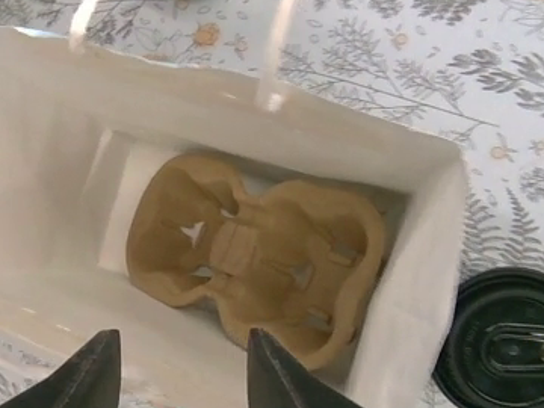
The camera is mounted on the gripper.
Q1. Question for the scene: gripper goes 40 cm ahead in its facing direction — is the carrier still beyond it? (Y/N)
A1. N.

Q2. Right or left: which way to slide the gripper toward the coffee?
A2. right

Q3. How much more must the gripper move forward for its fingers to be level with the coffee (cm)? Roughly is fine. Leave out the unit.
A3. 9

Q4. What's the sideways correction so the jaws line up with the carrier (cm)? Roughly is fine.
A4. right by 4

